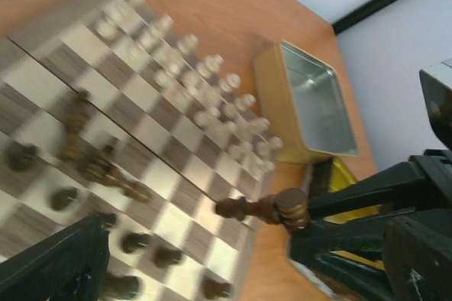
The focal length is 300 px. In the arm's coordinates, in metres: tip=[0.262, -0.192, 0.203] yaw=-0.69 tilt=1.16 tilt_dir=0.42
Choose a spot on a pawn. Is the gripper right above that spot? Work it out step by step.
Pawn: at (133, 242)
Spot straight below the gripper: (68, 269)
Error right in the image ≈ 0.032 m
Error up in the image ≈ 0.019 m
Image right, in the arm's axes = (cos(yaw), sin(yaw)) = (cos(-0.69), sin(-0.69)) = (0.771, -0.637)
Image up, in the arm's axes = (-sin(yaw), cos(yaw)) = (0.637, 0.771)
Move = error right × image right + error up × image up = 0.032 × (0.771, -0.637) + 0.019 × (0.637, 0.771) = (0.037, -0.006) m
Target = tip + move = (0.262, -0.192) + (0.037, -0.006) = (0.299, -0.198) m
Length of the move = √(0.037² + (-0.006)²) = 0.037 m
Lined up (within 0.02 m)? 0.037 ≥ 0.02, so no
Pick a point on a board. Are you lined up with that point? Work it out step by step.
Board: at (56, 56)
Spot straight below the gripper: (68, 269)
Error right in the image ≈ -0.054 m
Error up in the image ≈ 0.152 m
Image right, in the arm's axes = (cos(yaw), sin(yaw)) = (cos(-0.69), sin(-0.69)) = (0.771, -0.637)
Image up, in the arm's axes = (-sin(yaw), cos(yaw)) = (0.637, 0.771)
Move = error right × image right + error up × image up = -0.054 × (0.771, -0.637) + 0.152 × (0.637, 0.771) = (0.055, 0.152) m
Target = tip + move = (0.262, -0.192) + (0.055, 0.152) = (0.317, -0.040) m
Length of the move = √(0.055² + 0.152²) = 0.162 m
Lined up (within 0.02 m)? 0.162 ≥ 0.02, so no
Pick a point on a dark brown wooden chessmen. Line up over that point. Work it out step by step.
Dark brown wooden chessmen: at (214, 289)
Spot straight below the gripper: (68, 269)
Error right in the image ≈ 0.115 m
Error up in the image ≈ -0.009 m
Image right, in the arm's axes = (cos(yaw), sin(yaw)) = (cos(-0.69), sin(-0.69)) = (0.771, -0.637)
Image up, in the arm's axes = (-sin(yaw), cos(yaw)) = (0.637, 0.771)
Move = error right × image right + error up × image up = 0.115 × (0.771, -0.637) + (-0.009) × (0.637, 0.771) = (0.083, -0.080) m
Target = tip + move = (0.262, -0.192) + (0.083, -0.080) = (0.345, -0.272) m
Length of the move = √(0.083² + (-0.080)²) = 0.115 m
Lined up before moving (within 0.02 m)? 0.115 ≥ 0.02, so no
